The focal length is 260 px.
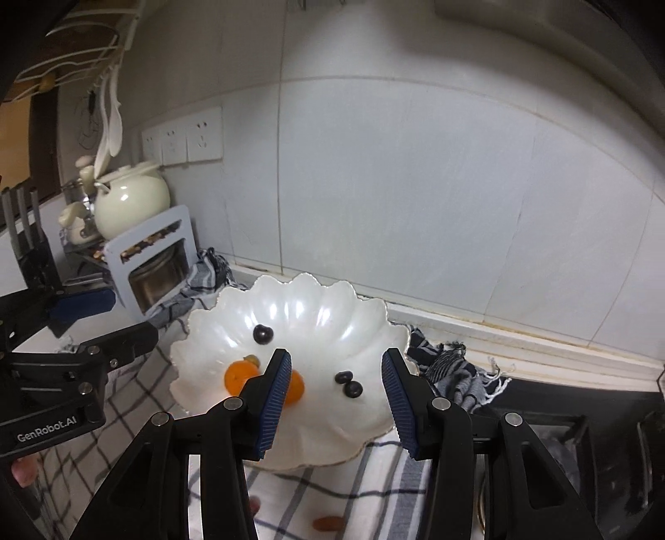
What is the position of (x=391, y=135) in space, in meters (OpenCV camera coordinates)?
(0.066, -0.180, 0.264)

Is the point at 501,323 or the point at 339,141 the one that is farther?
the point at 501,323

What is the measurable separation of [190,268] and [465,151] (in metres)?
0.49

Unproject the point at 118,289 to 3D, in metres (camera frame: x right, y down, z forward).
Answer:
(-0.333, 0.007, 0.286)

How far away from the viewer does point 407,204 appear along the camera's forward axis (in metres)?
0.30

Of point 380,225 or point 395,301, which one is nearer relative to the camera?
point 380,225

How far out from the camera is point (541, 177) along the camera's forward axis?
21.7 cm

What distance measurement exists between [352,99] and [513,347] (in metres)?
0.44

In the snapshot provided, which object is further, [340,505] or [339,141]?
[339,141]

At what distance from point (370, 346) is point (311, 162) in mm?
260

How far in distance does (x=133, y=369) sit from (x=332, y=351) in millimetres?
305

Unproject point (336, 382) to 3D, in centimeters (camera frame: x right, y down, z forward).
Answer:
(0.1, 11.8, 29.7)

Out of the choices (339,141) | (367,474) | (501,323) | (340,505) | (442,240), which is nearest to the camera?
(340,505)

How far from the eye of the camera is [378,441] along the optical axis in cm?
24.3

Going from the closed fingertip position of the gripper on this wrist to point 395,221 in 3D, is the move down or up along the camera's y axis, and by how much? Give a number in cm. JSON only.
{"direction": "up", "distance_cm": 12.0}

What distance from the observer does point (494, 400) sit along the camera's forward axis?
272mm

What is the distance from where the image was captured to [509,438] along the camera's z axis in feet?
0.17

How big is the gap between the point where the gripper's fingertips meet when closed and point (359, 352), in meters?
0.22

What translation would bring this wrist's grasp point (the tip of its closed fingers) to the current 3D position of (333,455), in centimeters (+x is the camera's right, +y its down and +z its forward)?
(-0.3, 10.7, 5.2)

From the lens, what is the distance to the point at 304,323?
14.74 inches

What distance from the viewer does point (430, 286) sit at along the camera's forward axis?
355mm

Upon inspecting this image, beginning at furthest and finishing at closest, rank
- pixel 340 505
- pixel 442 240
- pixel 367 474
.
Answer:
pixel 442 240 > pixel 367 474 > pixel 340 505

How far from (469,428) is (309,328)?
32.5 centimetres

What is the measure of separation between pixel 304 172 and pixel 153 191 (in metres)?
0.27

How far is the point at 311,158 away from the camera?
0.31m

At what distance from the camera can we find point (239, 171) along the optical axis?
35.4cm

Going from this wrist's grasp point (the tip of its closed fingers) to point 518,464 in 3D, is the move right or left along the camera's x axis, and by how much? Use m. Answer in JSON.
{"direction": "right", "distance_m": 0.047}
